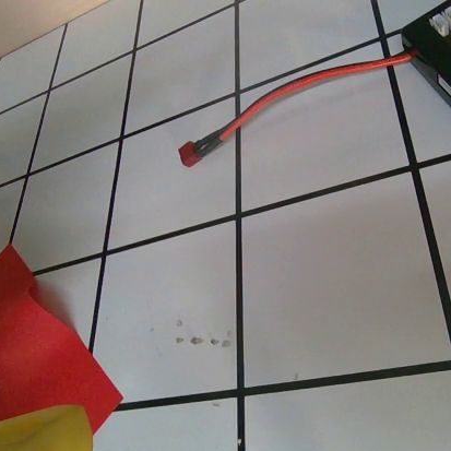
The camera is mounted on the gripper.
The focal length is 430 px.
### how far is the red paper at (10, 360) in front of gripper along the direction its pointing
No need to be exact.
Close to 15 cm.

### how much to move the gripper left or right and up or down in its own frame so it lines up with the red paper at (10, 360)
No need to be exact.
Shift 17 cm to the left and 11 cm down.

